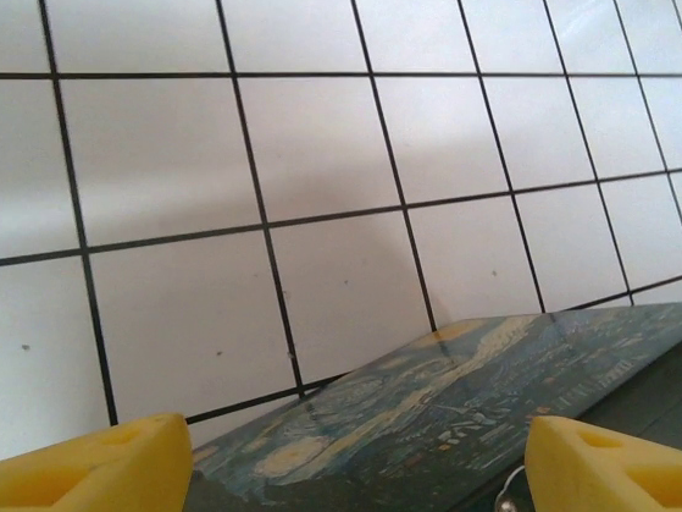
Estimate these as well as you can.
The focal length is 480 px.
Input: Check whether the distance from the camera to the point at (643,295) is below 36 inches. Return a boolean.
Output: true
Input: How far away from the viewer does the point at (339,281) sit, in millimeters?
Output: That's 308 millimeters.
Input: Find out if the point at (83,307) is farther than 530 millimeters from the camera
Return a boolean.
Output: false
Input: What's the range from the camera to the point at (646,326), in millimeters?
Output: 186 millimeters, roughly.
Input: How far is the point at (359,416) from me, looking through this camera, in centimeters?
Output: Approximately 20.7 centimeters.
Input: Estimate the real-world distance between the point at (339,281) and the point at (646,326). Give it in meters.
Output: Straight line: 0.172 meters.
